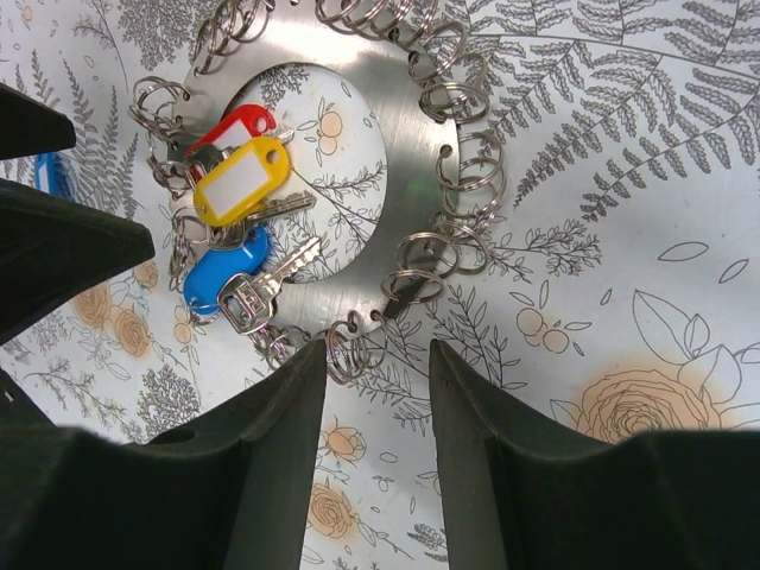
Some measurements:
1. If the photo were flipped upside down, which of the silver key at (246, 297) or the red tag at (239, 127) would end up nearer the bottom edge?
The red tag
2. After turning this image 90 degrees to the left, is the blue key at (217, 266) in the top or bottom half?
Bottom
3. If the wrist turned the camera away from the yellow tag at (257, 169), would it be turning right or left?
Right
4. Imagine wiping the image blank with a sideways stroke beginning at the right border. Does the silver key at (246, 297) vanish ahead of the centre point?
No
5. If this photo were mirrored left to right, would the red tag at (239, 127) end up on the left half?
No
